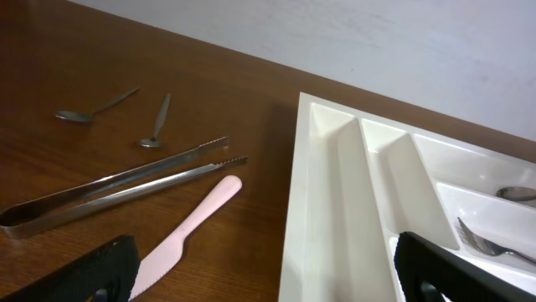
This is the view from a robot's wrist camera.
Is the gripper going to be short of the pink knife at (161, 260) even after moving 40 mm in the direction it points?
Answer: yes
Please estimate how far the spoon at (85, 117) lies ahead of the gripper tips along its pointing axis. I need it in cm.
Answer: 23.9 cm
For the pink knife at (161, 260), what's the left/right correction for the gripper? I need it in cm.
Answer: 8.8 cm to the left
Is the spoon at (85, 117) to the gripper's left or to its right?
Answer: left
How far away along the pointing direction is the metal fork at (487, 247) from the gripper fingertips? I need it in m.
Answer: 0.176 m
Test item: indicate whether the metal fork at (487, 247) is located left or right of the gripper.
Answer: right
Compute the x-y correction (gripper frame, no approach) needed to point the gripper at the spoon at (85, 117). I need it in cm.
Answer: 22.3 cm to the left, 3.5 cm down
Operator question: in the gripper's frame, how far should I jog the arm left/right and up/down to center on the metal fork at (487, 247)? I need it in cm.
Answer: 26.9 cm to the right, 17.9 cm down
